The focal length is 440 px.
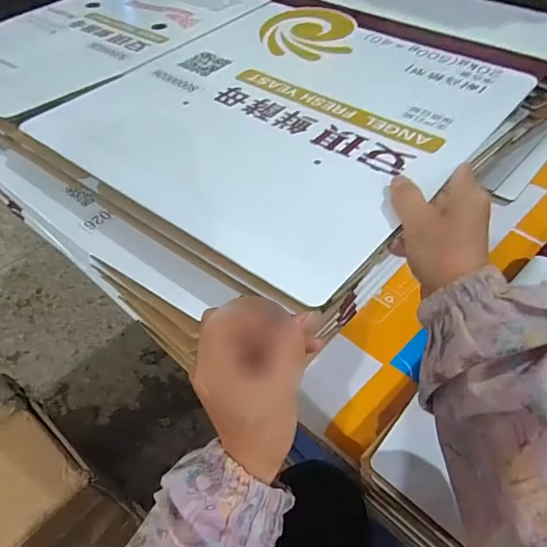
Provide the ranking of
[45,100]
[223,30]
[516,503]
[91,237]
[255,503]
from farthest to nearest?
1. [223,30]
2. [45,100]
3. [91,237]
4. [255,503]
5. [516,503]

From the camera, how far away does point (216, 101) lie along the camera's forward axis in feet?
1.483

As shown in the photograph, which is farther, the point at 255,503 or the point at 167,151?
the point at 167,151

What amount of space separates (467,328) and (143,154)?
0.301m

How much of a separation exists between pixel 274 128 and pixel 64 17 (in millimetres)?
373

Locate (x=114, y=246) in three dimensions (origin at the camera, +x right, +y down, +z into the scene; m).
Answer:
(-0.130, -0.020, 0.360)

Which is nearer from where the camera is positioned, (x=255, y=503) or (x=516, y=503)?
(x=516, y=503)

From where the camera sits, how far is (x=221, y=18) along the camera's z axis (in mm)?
587

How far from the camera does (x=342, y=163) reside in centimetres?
37.8

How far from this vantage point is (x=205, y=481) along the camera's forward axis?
27.8 cm

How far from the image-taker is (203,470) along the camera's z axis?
11.13 inches

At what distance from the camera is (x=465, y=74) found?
47.8 cm

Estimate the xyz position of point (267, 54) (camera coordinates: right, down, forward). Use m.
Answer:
(-0.007, -0.241, 0.518)

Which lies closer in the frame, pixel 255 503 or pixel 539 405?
pixel 539 405

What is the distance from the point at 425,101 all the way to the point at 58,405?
949mm

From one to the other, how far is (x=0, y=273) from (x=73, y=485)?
1028 mm

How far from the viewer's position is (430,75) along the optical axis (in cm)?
48.2

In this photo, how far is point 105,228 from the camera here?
0.374 meters

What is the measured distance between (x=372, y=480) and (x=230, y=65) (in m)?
0.457

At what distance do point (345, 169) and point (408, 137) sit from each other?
0.075 meters

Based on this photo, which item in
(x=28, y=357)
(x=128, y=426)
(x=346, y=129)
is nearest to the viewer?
(x=346, y=129)

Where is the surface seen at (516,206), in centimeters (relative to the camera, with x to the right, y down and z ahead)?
(44.9, -12.0, 83.4)

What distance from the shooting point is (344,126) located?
0.415 m
